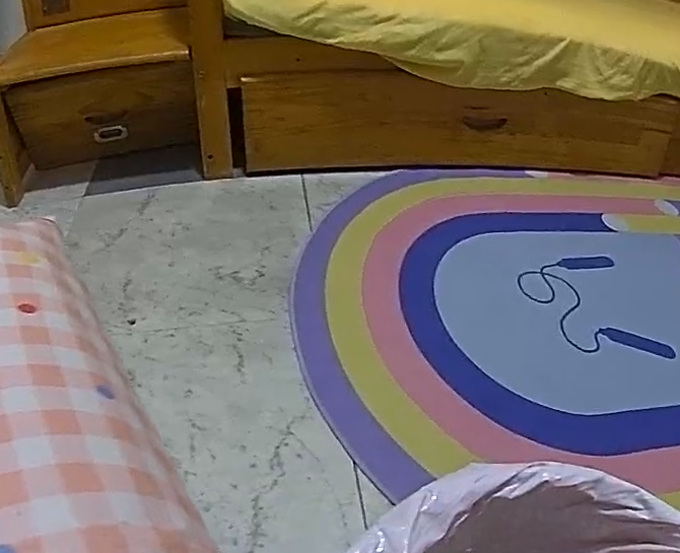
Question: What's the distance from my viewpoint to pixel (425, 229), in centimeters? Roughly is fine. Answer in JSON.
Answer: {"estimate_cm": 108}

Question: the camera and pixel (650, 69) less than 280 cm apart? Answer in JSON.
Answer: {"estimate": true}

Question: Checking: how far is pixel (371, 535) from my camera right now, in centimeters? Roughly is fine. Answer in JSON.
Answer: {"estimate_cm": 32}

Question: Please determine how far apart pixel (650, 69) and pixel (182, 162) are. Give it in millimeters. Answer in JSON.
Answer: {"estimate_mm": 990}

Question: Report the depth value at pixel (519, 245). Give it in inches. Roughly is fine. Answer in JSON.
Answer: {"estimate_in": 42}

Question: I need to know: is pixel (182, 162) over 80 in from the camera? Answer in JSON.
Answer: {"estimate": false}

